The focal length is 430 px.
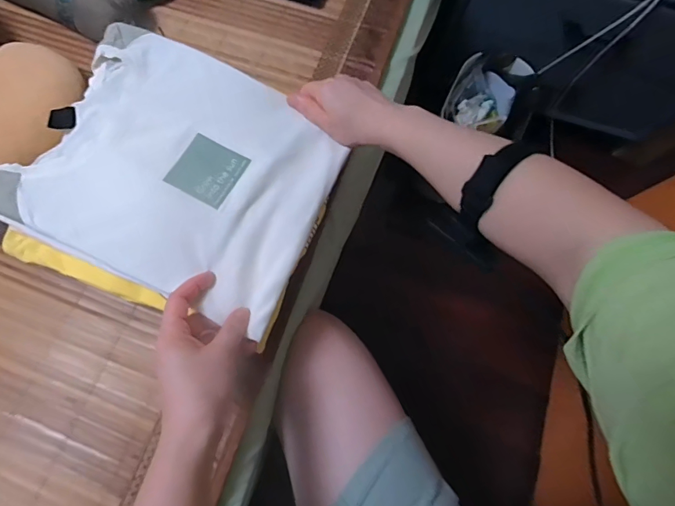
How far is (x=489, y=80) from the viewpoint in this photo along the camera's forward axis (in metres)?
1.01

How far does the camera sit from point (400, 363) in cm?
113.1

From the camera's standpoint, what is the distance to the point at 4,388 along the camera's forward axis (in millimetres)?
447

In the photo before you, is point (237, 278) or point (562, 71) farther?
point (562, 71)

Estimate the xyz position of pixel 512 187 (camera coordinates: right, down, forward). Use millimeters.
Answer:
(134, -52, 350)

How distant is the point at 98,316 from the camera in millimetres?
480

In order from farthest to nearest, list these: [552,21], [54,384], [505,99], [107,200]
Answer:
[505,99]
[552,21]
[54,384]
[107,200]

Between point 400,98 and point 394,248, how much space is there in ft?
1.26

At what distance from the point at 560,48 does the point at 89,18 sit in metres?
0.86

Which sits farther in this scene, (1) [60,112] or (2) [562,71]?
(2) [562,71]

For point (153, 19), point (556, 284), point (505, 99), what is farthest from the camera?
point (505, 99)

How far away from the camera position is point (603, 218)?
12.85 inches

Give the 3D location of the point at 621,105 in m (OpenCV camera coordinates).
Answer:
(0.676, -0.361, 1.100)

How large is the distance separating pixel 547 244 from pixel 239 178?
0.876 feet

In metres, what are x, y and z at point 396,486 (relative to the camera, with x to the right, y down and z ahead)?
(0.060, 0.250, 0.495)

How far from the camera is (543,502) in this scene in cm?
91.7

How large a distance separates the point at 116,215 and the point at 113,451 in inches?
9.81

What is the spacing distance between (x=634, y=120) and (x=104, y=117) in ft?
3.95

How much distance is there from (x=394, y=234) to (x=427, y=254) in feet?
0.30

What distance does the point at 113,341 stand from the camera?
1.553 ft

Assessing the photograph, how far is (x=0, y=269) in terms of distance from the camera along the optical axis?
1.582ft

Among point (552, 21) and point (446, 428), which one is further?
point (446, 428)

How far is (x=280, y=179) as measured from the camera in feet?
1.36
